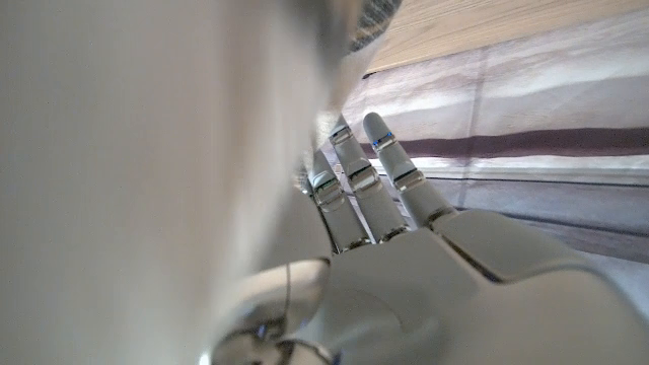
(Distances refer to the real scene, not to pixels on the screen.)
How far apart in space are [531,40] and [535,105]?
98mm

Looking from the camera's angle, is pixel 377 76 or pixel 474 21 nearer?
pixel 474 21

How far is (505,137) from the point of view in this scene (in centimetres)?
34.4

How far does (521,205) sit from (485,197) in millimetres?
44

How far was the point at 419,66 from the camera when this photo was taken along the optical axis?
472 millimetres

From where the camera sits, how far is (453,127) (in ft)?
1.321

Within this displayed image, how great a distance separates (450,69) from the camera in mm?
422

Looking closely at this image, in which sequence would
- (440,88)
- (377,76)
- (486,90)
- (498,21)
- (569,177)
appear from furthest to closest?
1. (377,76)
2. (440,88)
3. (486,90)
4. (498,21)
5. (569,177)

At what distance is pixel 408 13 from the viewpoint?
0.352 meters

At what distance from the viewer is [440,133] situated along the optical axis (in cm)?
41.8

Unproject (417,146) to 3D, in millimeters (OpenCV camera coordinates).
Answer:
(193, -76, 447)

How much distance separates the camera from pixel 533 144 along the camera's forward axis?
1.042 feet

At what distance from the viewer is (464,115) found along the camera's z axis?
1.285ft

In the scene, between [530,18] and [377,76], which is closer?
[530,18]

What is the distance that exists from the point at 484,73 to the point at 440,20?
0.112m

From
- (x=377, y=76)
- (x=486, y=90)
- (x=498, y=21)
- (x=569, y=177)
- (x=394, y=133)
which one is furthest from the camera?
(x=377, y=76)

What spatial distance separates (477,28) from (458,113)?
0.382ft

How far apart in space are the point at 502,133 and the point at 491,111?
0.041 meters

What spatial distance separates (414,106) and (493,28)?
0.156m

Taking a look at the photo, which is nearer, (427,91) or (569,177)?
(569,177)

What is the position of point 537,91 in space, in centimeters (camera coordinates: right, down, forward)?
(31.4, -12.8, 32.5)

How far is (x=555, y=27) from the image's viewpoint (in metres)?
0.320

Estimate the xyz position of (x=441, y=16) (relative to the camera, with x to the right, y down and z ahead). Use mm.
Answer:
(185, -239, 342)
